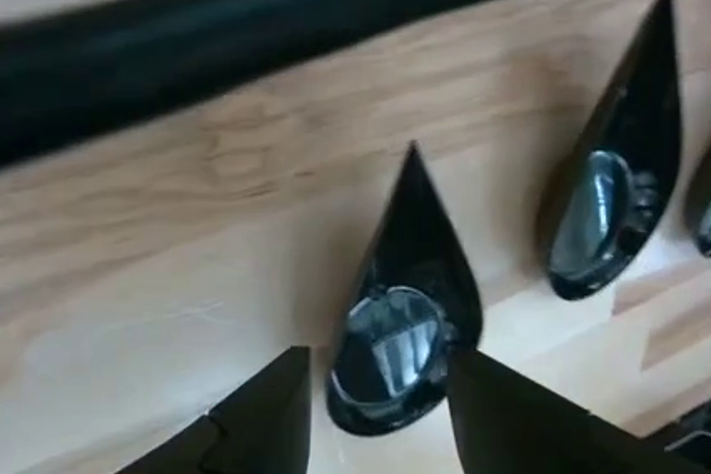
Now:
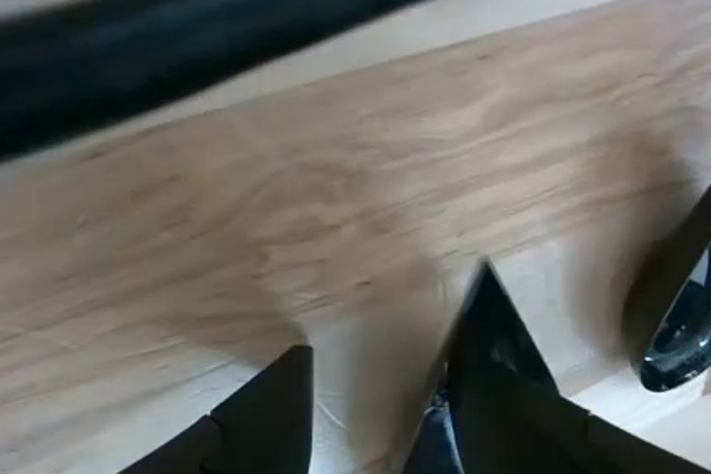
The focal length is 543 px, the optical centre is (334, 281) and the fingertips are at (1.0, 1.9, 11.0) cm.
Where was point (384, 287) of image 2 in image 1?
[322, 178]
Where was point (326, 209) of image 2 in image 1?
[269, 101]
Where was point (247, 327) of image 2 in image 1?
[199, 206]
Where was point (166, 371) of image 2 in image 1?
[125, 244]
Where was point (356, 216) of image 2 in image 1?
[296, 109]
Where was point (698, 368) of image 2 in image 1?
[602, 280]
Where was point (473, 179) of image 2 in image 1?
[398, 83]
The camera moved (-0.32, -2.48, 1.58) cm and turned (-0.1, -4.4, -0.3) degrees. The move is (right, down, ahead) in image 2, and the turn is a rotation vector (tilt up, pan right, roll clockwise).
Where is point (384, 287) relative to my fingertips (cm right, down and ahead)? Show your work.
Same point in image 1: (322, 178)
Lens distortion: small
Corrected for the turn = (322, 178) rotated by (0.1, 4.4, 0.3) degrees = (364, 177)
Parallax in y = 177 - 287 = -110 px
Pixels from centre = 177 - 281 = -104 px
Depth = (focal length × move down - pixels from centre × move ahead) / parallax = (543 × (-2.48) - (-104) × 1.58) / (-110) = (-1346.64 - (-164.32)) / (-110) = -1182.32 / (-110) = 10.7 cm
Right of the camera = (x - centre x) × depth / focal length = (384 - 334) × 10.7 / 543 = 1.0 cm
Down from the camera = (y - centre y) × depth / focal length = (287 - 281) × 10.7 / 543 = 0.1 cm
From the fingertips = (right, down, depth) - fingertips = (1.0, 0.1, 10.7) - (1.0, 1.9, 11.0) = (0.0, -1.8, -0.3) cm
Would closing now pinch that exact spot? maybe
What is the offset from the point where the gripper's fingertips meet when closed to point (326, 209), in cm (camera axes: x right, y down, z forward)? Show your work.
Same point in image 1: (269, 101)
Lens distortion: small
Corrected for the turn = (269, 101) rotated by (0.1, 4.4, 0.3) degrees = (312, 101)
Parallax in y = 101 - 209 = -108 px
Pixels from centre = 101 - 281 = -180 px
Depth = (focal length × move down - pixels from centre × move ahead) / parallax = (543 × (-2.48) - (-180) × 1.58) / (-108) = (-1346.64 - (-284.4)) / (-108) = -1062.24 / (-108) = 9.8 cm
Right of the camera = (x - centre x) × depth / focal length = (326 - 334) × 9.8 / 543 = -0.1 cm
Down from the camera = (y - centre y) × depth / focal length = (209 - 281) × 9.8 / 543 = -1.3 cm
From the fingertips = (right, down, depth) - fingertips = (-0.1, -1.3, 9.8) - (1.0, 1.9, 11.0) = (-1.1, -3.2, -1.2) cm
Would closing now pinch that exact spot? no
